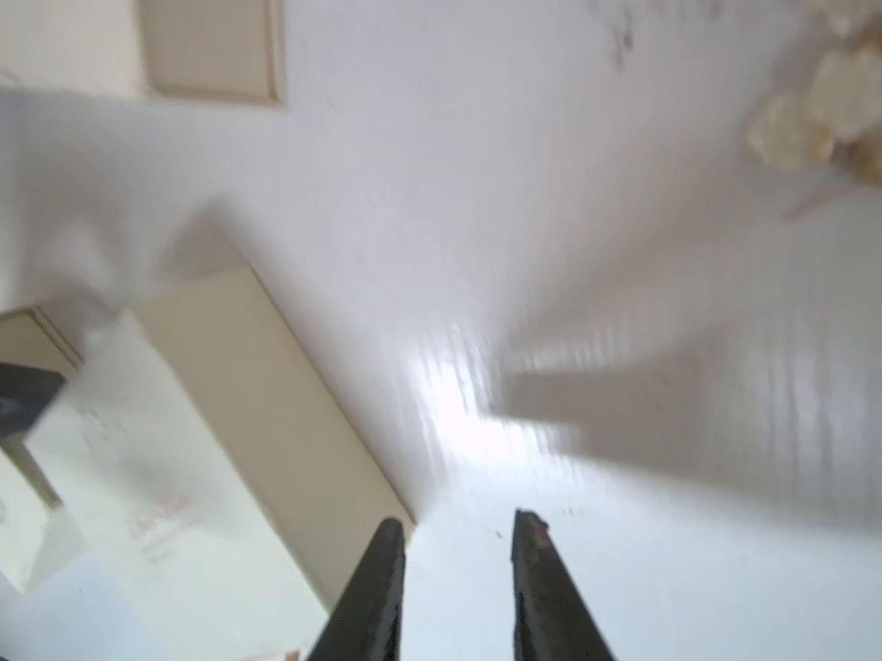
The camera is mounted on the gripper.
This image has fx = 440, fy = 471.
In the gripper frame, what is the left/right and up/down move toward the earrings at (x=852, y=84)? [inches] right: 2.6, then up: 3.3
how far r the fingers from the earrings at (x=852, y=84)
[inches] 4.2
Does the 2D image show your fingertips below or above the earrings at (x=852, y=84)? below
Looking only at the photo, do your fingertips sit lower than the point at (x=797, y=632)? no
